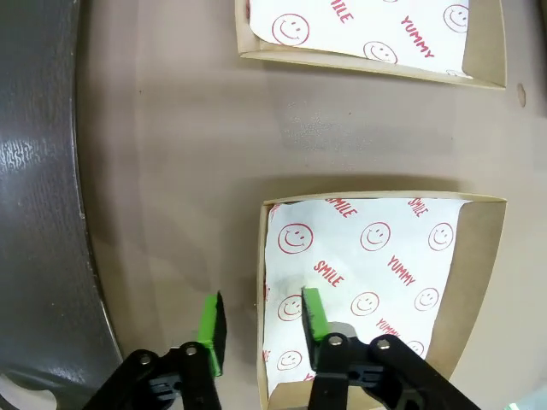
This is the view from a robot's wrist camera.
1. camera to the liner paper near (367, 248) distance pls
(in mm)
Measured from the camera, the liner paper near (367, 248) is 166 millimeters away.
2. What distance is pixel (255, 295) from the camera at in mm?
In this image, the depth of pixel (255, 295) is roughly 169 millimeters.
3. What is the Euclidean distance between the liner paper near (367, 248) and pixel (510, 90) in mm?
Going straight from the liner paper near (367, 248) to pixel (510, 90) covers 140 millimeters.
